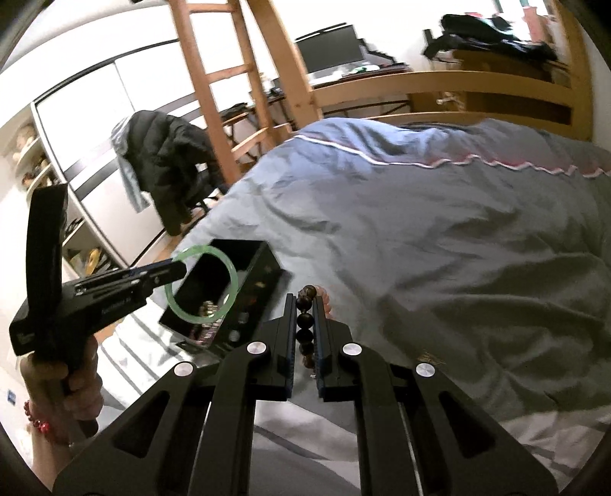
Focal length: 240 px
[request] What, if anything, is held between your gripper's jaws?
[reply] A bracelet of dark round beads is between the tips of my jaws.
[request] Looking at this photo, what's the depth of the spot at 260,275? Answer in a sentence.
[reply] The distance from the camera to the spot at 260,275 is 0.323 meters.
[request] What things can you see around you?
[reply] I can see a bed with grey bedding, a black open box, a green bangle, a beaded bracelet, another gripper held by a hand, a wooden ladder, a dark jacket, a monitor and a white wardrobe.
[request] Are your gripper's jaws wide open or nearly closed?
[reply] Nearly closed
